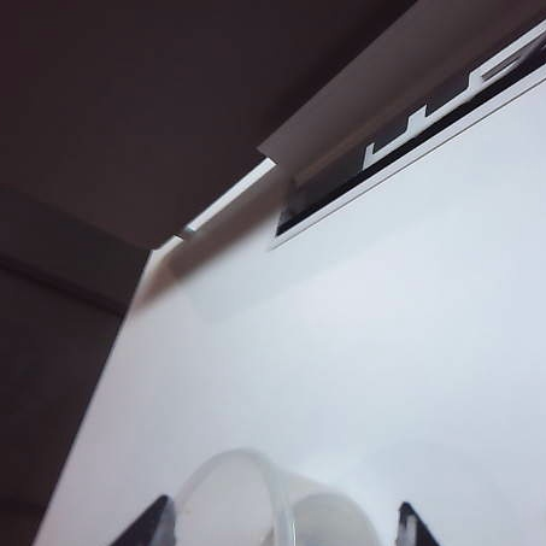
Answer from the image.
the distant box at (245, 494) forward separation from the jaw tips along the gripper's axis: 172 mm.
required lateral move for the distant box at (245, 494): Left.
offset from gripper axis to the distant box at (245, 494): 53 mm left, 221 mm down.
